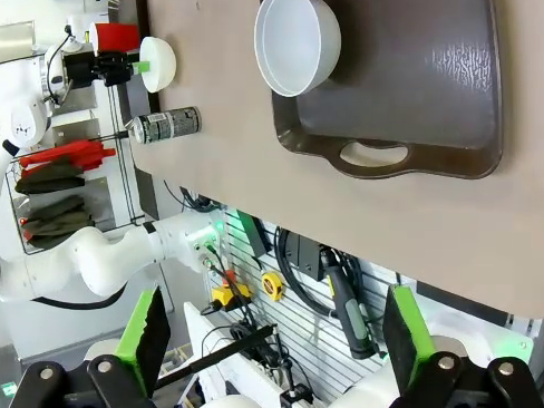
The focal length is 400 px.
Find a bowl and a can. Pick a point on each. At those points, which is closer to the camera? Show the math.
Bowl: at (298, 31), depth ≈ 42.5 cm
Can: at (181, 122), depth ≈ 70.5 cm
Depths: 42.5 < 70.5
Closer to the camera: bowl
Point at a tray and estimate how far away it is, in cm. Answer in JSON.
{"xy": [414, 85], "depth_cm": 34.0}
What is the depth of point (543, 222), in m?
0.265
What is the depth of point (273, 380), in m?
1.025
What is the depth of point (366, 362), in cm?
74.0
